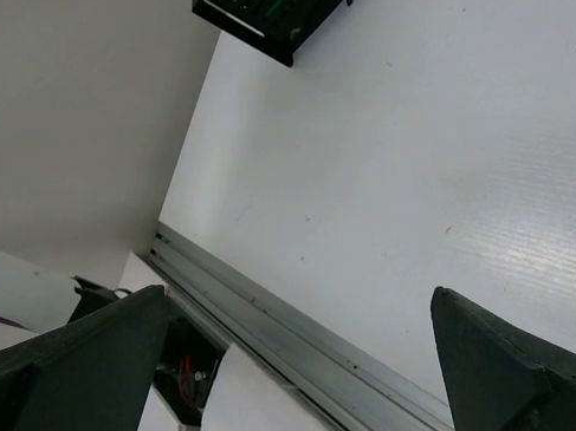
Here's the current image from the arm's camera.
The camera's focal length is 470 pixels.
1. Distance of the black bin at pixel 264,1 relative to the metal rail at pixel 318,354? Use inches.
14.3in
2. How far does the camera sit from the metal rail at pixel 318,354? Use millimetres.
400mm
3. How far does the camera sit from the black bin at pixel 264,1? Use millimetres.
497mm
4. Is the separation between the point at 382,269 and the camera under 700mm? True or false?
true
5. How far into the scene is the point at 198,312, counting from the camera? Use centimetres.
58.4cm
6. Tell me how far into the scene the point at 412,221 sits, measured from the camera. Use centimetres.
35.1cm
